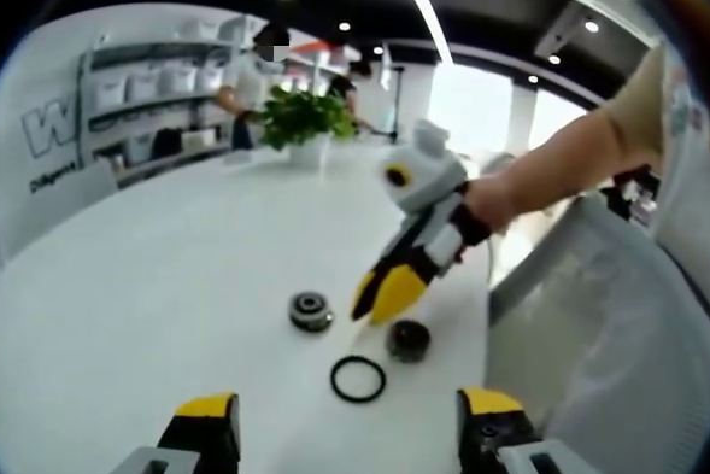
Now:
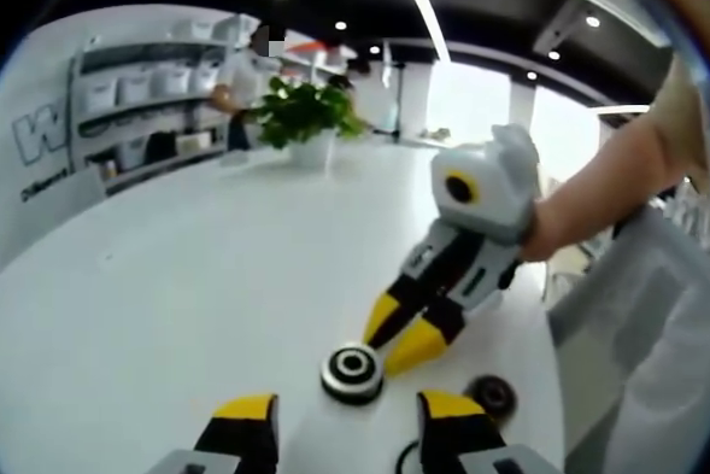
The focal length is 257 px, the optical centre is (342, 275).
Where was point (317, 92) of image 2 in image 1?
[313, 99]
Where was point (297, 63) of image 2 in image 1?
[301, 63]
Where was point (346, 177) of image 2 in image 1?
[339, 177]
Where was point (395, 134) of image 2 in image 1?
[393, 135]
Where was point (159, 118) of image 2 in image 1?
[166, 115]
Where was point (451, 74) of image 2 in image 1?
[453, 76]
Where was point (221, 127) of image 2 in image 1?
[225, 125]
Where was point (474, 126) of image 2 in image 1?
[474, 128]
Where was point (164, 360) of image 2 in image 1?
[181, 306]
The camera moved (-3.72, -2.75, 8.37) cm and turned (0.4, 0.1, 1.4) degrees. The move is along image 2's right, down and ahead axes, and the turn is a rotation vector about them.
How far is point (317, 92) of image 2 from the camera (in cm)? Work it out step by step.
Match in image 1: (313, 99)
Lens distortion: too large to triangulate
Depth by eye ≈ 60.5 cm
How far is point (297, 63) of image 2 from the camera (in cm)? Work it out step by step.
Match in image 1: (301, 63)
Lens distortion: too large to triangulate
Depth by eye ≈ 231.0 cm
